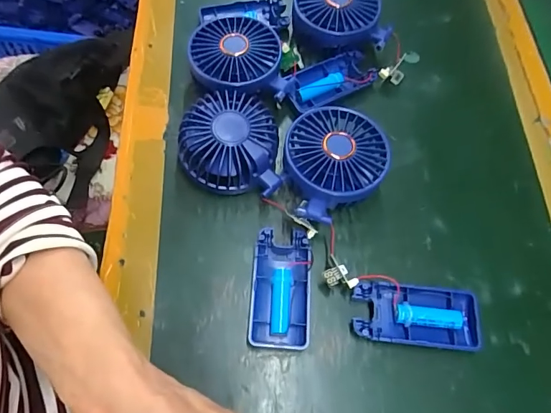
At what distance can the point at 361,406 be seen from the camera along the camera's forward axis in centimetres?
31.4

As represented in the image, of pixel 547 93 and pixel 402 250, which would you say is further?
pixel 547 93

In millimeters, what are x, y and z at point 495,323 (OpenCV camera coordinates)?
(173, 92, 350)

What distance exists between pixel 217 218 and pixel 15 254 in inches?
6.38

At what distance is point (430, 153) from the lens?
41.9 centimetres

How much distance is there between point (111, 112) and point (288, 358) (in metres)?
0.529

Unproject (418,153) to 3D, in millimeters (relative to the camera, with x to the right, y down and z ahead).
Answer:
(135, -51, 417)

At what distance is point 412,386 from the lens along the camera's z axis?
0.324 meters

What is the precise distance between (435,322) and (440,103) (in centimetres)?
22.4

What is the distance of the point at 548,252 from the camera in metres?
0.380

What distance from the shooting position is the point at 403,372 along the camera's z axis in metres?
0.328

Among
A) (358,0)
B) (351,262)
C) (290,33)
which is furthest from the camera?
(290,33)

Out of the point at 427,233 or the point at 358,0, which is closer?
the point at 427,233

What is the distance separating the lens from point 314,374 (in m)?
0.321

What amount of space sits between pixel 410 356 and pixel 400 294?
4.7 centimetres

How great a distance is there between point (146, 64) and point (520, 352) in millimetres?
426

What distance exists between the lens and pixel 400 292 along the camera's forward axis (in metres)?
0.341

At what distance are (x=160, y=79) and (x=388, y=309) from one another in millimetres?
306

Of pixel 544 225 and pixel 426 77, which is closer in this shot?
pixel 544 225

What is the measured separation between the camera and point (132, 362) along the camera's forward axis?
0.741ft

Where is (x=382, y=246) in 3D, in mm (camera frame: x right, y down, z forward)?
(90, 34, 371)

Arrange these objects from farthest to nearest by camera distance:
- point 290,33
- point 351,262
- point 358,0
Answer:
point 290,33
point 358,0
point 351,262

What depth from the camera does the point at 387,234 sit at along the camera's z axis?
1.236 ft
